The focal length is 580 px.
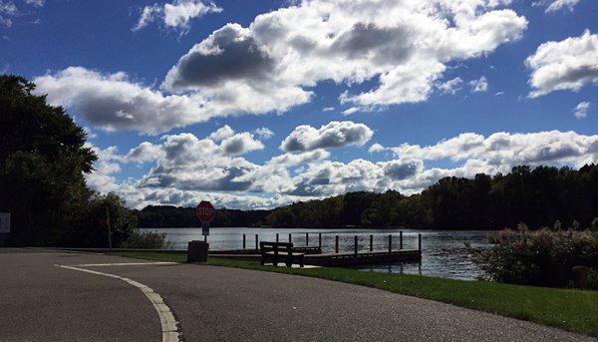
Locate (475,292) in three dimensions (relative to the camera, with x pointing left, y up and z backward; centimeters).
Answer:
(-380, -261, -1246)

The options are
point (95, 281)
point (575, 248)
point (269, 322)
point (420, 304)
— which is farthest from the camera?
point (575, 248)

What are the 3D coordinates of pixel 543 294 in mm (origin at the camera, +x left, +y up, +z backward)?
(-5221, -2637, -12367)

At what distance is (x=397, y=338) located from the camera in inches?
302

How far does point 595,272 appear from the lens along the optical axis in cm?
1716

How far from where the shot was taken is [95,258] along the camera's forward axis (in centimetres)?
2356

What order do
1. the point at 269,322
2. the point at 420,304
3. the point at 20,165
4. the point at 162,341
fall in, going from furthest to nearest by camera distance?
the point at 20,165, the point at 420,304, the point at 269,322, the point at 162,341

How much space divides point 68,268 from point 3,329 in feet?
33.7

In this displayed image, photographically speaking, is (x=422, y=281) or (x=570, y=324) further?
(x=422, y=281)

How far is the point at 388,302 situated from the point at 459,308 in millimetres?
1346

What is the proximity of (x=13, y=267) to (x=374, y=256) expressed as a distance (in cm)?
2545

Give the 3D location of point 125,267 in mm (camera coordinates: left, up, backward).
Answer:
(5664, -3148, -18875)

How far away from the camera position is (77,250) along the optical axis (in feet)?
99.9

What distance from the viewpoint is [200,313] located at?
31.1 ft

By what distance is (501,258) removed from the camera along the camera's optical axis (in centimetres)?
2000

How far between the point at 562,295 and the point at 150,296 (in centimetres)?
857

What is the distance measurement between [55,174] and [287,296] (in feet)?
102

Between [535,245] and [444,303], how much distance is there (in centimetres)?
956

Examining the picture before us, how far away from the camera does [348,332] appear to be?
26.4 ft

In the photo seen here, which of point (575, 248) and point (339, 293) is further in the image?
point (575, 248)

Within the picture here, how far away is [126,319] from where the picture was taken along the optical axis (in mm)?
8867

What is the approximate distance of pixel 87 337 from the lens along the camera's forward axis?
762 centimetres
